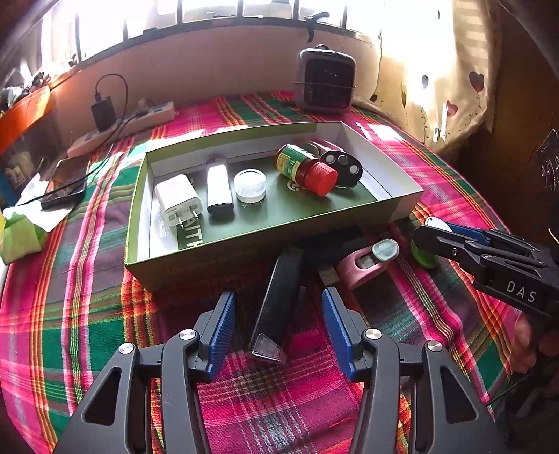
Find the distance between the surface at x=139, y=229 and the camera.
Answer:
About 13.6 centimetres.
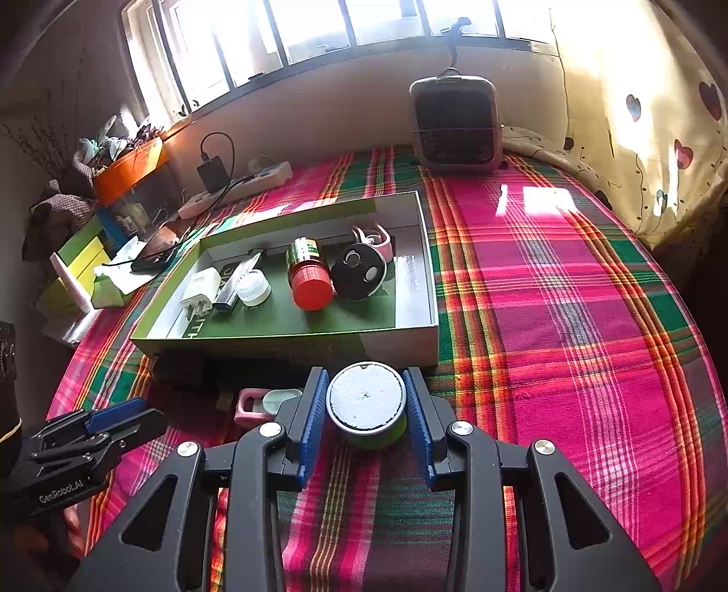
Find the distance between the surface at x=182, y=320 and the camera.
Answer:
About 23.4 centimetres.
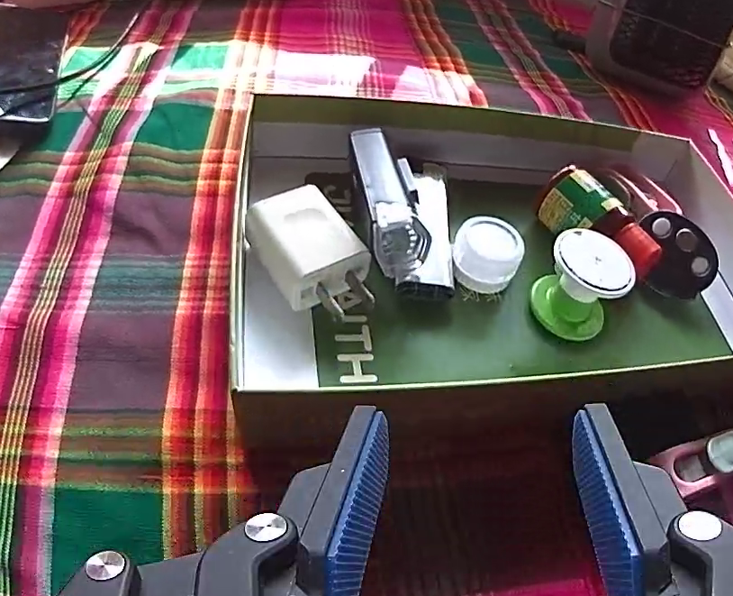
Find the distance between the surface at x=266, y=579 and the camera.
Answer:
About 7.5 centimetres.
